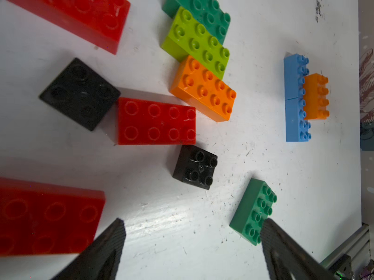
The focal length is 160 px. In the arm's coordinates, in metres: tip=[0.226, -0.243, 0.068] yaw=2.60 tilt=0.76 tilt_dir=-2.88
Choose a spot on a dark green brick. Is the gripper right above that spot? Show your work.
Dark green brick: pixel (253, 211)
Where the gripper would land: (157, 199)
Gap right in the image: about 0.107 m
Gap up in the image: about -0.025 m
Image right, in the arm's axes = (cos(yaw), sin(yaw)) = (cos(2.60), sin(2.60)) = (-0.857, 0.516)
Image up, in the arm's axes = (-sin(yaw), cos(yaw)) = (-0.516, -0.857)
Move = gap right * image right + gap up * image up = 0.107 * (-0.857, 0.516) + (-0.025) * (-0.516, -0.857) = (-0.079, 0.077) m
Target = tip + move = (0.226, -0.243) + (-0.079, 0.077) = (0.147, -0.166) m
Length of the move = sqrt((-0.079)^2 + 0.077^2) = 0.110 m
Lined up (within 0.02 m)? 0.110 >= 0.02, so no
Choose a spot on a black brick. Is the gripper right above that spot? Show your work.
Black brick: pixel (195, 167)
Where the gripper would land: (157, 199)
Gap right in the image: about 0.027 m
Gap up in the image: about 0.028 m
Image right, in the arm's axes = (cos(yaw), sin(yaw)) = (cos(2.60), sin(2.60)) = (-0.857, 0.516)
Image up, in the arm's axes = (-sin(yaw), cos(yaw)) = (-0.516, -0.857)
Move = gap right * image right + gap up * image up = 0.027 * (-0.857, 0.516) + 0.028 * (-0.516, -0.857) = (-0.038, -0.010) m
Target = tip + move = (0.226, -0.243) + (-0.038, -0.010) = (0.188, -0.253) m
Length of the move = sqrt((-0.038)^2 + (-0.010)^2) = 0.039 m
Lined up (within 0.02 m)? 0.039 >= 0.02, so no
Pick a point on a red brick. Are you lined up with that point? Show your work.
Red brick: pixel (29, 215)
Where the gripper would land: (157, 199)
Gap right in the image: about -0.078 m
Gap up in the image: about 0.011 m (measured parallel to the ground, though from here the point appears below the landing spot)
Image right, in the arm's axes = (cos(yaw), sin(yaw)) = (cos(2.60), sin(2.60)) = (-0.857, 0.516)
Image up, in the arm's axes = (-sin(yaw), cos(yaw)) = (-0.516, -0.857)
Move = gap right * image right + gap up * image up = -0.078 * (-0.857, 0.516) + 0.011 * (-0.516, -0.857) = (0.061, -0.050) m
Target = tip + move = (0.226, -0.243) + (0.061, -0.050) = (0.287, -0.293) m
Length of the move = sqrt(0.061^2 + (-0.050)^2) = 0.079 m
Lined up (within 0.02 m)? 0.079 >= 0.02, so no
